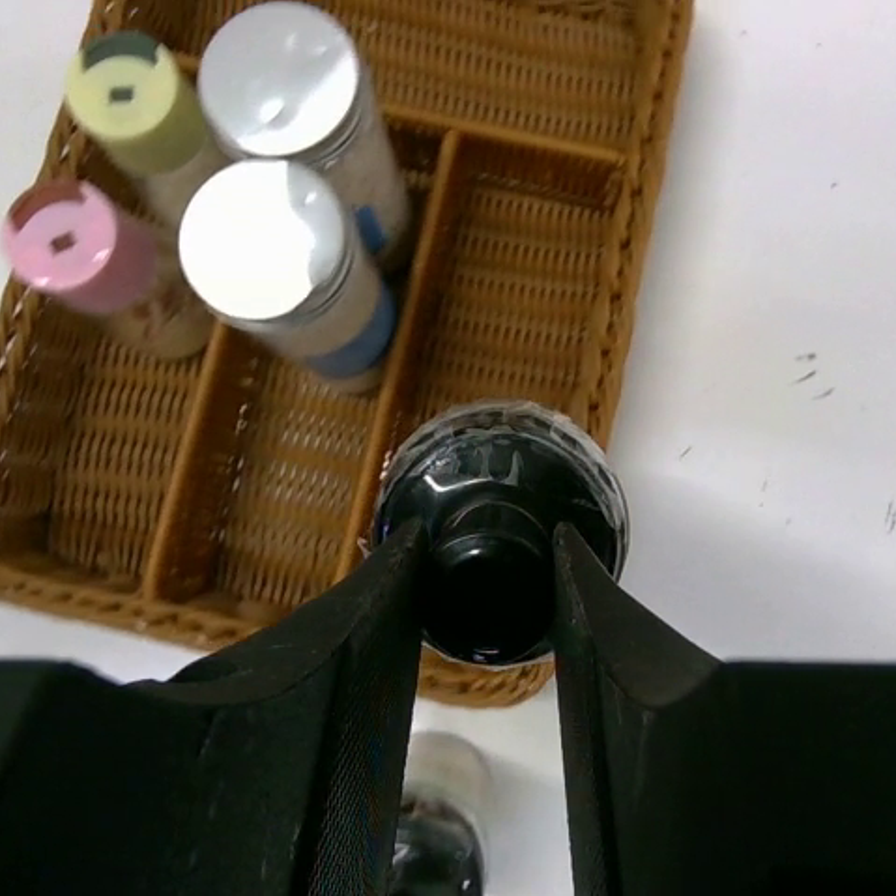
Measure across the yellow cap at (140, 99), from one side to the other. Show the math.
Real size: about 4.5 cm
Edges: (97, 141), (176, 66)
Size in pixels = sqrt((176 - 97)^2 + (141 - 66)^2) = 109 px
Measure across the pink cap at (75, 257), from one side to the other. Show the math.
Real size: about 4.4 cm
Edges: (55, 296), (106, 199)
Size in pixels = sqrt((106 - 55)^2 + (296 - 199)^2) = 110 px
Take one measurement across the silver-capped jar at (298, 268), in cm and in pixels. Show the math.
Real size: about 5.5 cm
Edges: (258, 337), (338, 202)
Size in pixels = sqrt((338 - 258)^2 + (337 - 202)^2) = 157 px
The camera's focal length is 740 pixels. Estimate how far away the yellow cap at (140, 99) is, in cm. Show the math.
Depth = focal length * real size / size in pixels = 740 * 4.5 / 109 = 30.6 cm
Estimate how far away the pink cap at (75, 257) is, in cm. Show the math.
Depth = focal length * real size / size in pixels = 740 * 4.4 / 110 = 29.6 cm
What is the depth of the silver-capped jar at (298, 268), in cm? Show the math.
Depth = focal length * real size / size in pixels = 740 * 5.5 / 157 = 25.9 cm
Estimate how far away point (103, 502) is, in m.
0.386
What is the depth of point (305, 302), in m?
0.249
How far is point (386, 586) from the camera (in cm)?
10.6
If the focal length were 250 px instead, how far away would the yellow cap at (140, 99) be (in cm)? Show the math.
Depth = focal length * real size / size in pixels = 250 * 4.5 / 109 = 10.3 cm
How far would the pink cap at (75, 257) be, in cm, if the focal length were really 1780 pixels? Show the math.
Depth = focal length * real size / size in pixels = 1780 * 4.4 / 110 = 71.2 cm
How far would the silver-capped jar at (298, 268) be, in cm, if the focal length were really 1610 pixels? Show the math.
Depth = focal length * real size / size in pixels = 1610 * 5.5 / 157 = 56.4 cm
